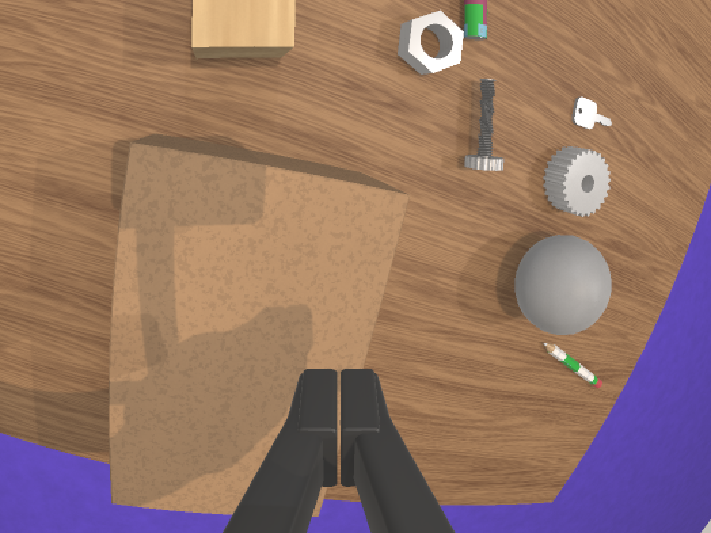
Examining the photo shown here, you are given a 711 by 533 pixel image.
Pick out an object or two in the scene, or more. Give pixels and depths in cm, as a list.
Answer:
- key [588, 114]: 29.9 cm
- ball [562, 285]: 26.9 cm
- nut [445, 40]: 25.1 cm
- gear [570, 176]: 28.8 cm
- box [232, 309]: 19.6 cm
- bolt [485, 133]: 27.0 cm

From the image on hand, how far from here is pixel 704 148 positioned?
351mm

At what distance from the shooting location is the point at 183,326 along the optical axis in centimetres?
19.2

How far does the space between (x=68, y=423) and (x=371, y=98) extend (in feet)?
0.936

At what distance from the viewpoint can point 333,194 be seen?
0.193m

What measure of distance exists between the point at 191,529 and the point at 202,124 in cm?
167.5

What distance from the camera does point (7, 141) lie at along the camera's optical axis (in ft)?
0.680

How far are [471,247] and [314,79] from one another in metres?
0.147

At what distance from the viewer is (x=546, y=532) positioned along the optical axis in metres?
2.104

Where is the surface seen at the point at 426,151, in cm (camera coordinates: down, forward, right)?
(-6.9, 27.9, 4.3)

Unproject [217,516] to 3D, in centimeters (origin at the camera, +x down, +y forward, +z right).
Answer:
(88.1, 147.3, -47.5)

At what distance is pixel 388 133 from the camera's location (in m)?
0.269

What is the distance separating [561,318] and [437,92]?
15.6 cm

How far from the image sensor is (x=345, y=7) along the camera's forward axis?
23.8 cm

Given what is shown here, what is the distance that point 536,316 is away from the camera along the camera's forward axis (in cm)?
28.7
